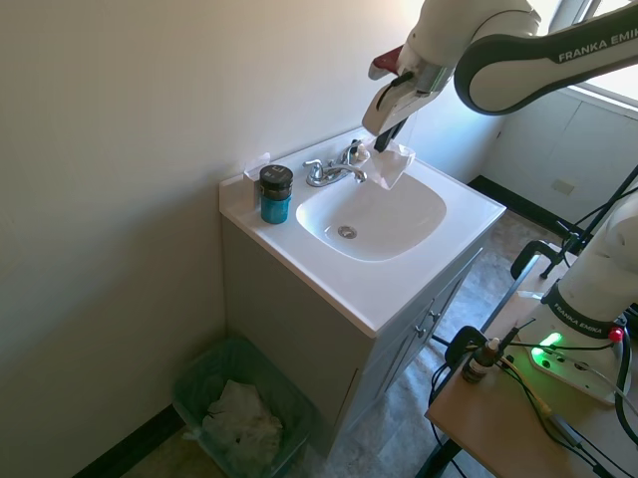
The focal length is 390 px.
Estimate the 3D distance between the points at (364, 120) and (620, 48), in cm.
32.6
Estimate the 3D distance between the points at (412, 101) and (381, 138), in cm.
10.3
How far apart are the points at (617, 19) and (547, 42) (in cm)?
6.4
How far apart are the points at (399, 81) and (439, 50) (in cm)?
6.7
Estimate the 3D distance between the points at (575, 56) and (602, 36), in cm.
2.8
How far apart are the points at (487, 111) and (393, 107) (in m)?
0.144
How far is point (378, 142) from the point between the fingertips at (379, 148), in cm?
2.3
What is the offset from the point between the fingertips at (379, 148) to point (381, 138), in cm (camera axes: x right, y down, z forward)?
-0.2, -1.1, -3.5
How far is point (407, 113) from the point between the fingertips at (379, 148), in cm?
11.4
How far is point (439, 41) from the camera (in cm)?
54.0
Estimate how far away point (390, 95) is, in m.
0.588
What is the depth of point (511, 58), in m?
0.453
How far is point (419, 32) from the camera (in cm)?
55.4
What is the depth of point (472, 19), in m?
0.511
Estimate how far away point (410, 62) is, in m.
0.580
